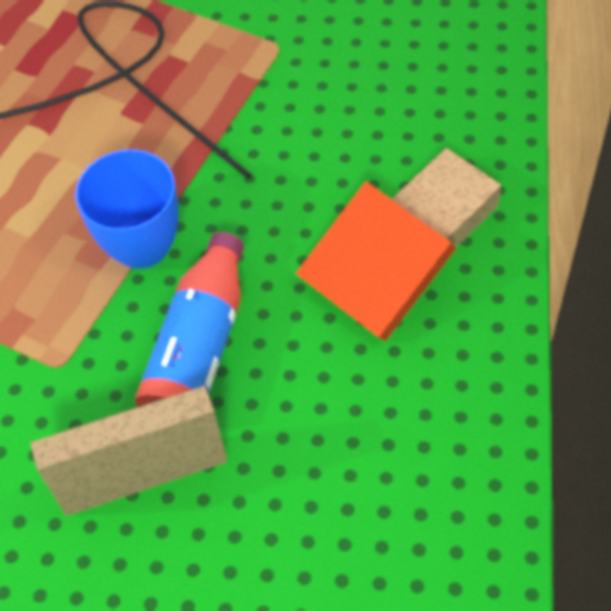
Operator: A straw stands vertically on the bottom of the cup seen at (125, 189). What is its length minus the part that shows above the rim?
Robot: about 7.9 cm
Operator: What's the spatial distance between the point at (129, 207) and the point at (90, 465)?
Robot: about 27.3 cm
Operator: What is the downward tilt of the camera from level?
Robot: about 59°
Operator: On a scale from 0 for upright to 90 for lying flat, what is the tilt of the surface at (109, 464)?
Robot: about 0°
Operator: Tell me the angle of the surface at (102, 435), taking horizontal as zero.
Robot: about 1°
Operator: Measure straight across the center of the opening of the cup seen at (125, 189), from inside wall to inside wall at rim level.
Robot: about 7.8 cm
